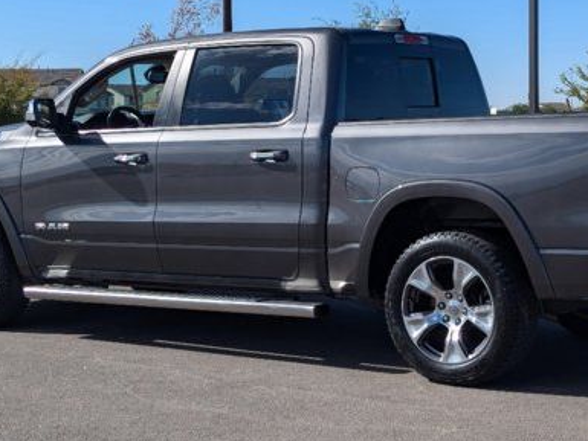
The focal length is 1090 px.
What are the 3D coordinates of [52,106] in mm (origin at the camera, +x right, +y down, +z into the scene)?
(-1540, -732, 7027)

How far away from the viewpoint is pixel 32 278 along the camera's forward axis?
7351 millimetres

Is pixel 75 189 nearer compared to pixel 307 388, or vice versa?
pixel 307 388

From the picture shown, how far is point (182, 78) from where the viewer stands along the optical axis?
6.79m

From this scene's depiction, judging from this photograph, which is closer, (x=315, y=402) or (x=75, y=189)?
(x=315, y=402)

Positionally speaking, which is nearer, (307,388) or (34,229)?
(307,388)

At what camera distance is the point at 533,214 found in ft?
17.8

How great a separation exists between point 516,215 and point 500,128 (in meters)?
0.45

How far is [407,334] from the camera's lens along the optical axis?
590cm

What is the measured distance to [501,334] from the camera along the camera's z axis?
5.55 meters

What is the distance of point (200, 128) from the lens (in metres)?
6.55

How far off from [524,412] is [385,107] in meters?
2.11

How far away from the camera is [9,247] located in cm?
742

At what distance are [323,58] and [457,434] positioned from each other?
7.84 ft

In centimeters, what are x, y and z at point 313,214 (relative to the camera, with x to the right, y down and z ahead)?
(11, -3, 609)

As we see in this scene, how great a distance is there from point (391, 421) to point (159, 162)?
92.5 inches

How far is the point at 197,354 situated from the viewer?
21.9ft

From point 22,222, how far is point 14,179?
29 cm

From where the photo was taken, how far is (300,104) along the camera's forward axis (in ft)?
20.5

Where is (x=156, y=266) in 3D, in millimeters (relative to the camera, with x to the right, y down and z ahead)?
(-842, 280, 6770)

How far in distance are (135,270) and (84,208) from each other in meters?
0.52
